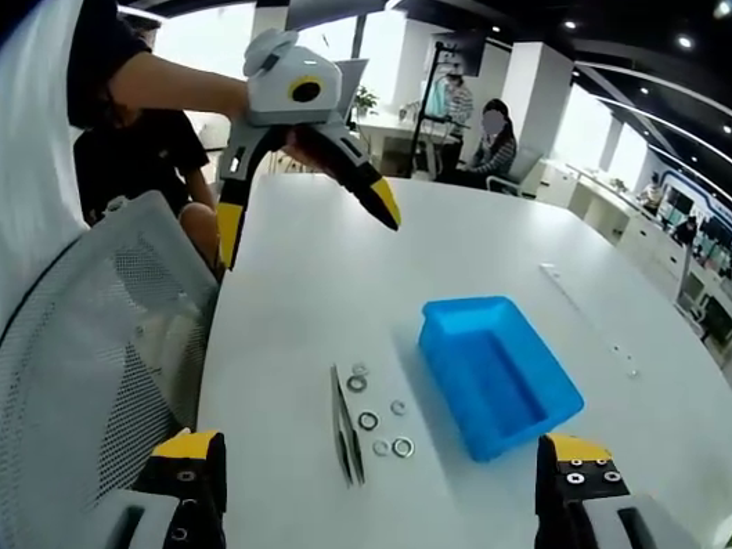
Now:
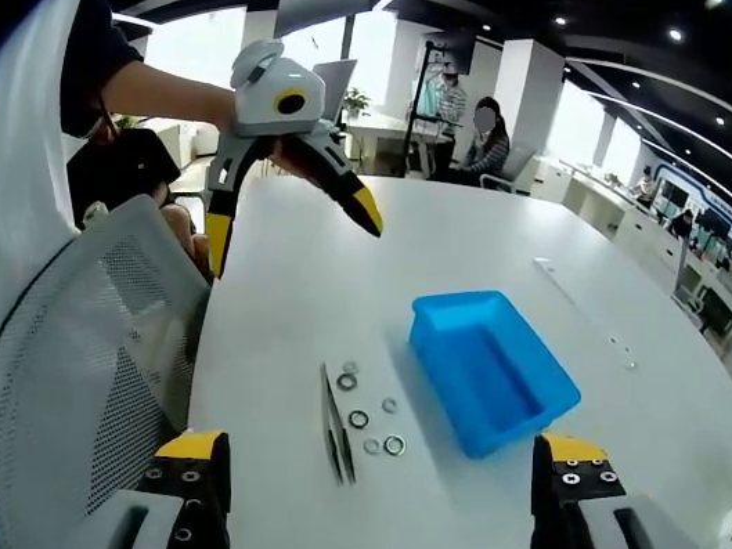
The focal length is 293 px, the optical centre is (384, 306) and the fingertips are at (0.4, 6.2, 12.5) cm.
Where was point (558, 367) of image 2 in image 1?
[563, 373]
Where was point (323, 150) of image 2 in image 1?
[338, 140]
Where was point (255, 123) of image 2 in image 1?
[268, 112]
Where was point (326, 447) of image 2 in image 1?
[337, 448]
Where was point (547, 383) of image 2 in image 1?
[552, 390]
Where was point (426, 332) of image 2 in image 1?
[435, 336]
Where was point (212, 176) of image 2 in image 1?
[224, 164]
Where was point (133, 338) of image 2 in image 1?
[138, 333]
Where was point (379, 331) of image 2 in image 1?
[388, 333]
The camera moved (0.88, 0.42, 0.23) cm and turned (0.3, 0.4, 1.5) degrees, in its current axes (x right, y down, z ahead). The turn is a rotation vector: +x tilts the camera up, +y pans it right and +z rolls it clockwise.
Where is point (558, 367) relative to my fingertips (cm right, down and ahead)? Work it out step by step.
In image 1: (563, 373)
Lens distortion: too large to triangulate
Estimated depth ≈ 25.0 cm
Right of the camera ≈ 17.3 cm
Down from the camera ≈ 6.0 cm
From the fingertips = (right, down, depth) - fingertips = (17.3, 6.0, 25.0) - (0.4, 6.2, 12.5) = (16.9, -0.2, 12.5) cm
Is that point where the fingertips would close? no
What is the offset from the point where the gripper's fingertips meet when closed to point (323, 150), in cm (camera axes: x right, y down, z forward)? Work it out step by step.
In image 1: (338, 140)
Lens distortion: too large to triangulate
Estimated depth ≈ 24.3 cm
Right of the camera ≈ -5.8 cm
Down from the camera ≈ -14.8 cm
From the fingertips = (right, down, depth) - fingertips = (-5.8, -14.8, 24.3) - (0.4, 6.2, 12.5) = (-6.2, -21.0, 11.8) cm
Is that point where the fingertips would close? no
